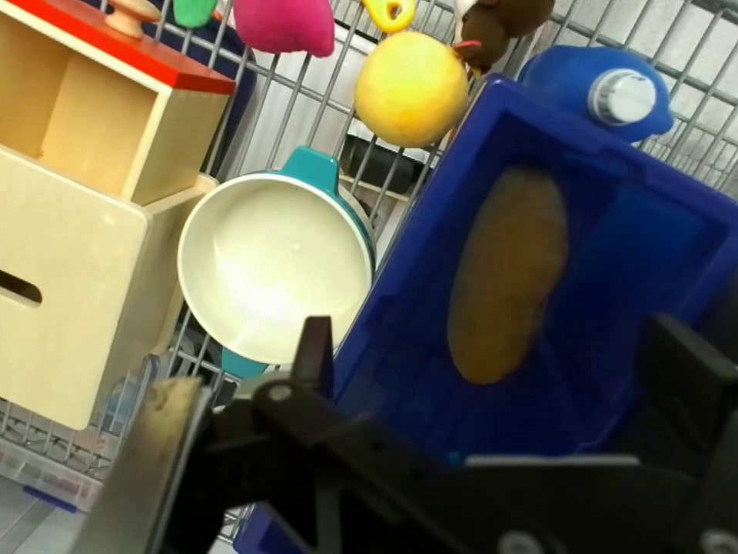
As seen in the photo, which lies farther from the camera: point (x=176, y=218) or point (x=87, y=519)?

For point (x=176, y=218) versus point (x=87, y=519), the deeper object is point (x=176, y=218).

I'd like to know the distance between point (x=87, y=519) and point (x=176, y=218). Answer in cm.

The estimated distance from point (x=176, y=218) to point (x=87, y=519) is 30.0 centimetres.

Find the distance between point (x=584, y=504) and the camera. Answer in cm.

Point (x=584, y=504) has a depth from the camera of 8.6 centimetres.

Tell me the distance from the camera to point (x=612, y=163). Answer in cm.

Point (x=612, y=163) lies at roughly 24.5 centimetres from the camera.

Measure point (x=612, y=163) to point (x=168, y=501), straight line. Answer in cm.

Measured in 3D, the distance from point (x=612, y=163) to point (x=168, y=501) is 22.6 centimetres.

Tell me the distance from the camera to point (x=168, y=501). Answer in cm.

From the viewpoint of this photo, point (x=168, y=501) is 8.6 centimetres away.

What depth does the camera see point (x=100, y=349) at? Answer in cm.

By my estimate, point (x=100, y=349) is 33.5 centimetres from the camera.

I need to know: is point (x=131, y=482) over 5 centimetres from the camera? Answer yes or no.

Yes

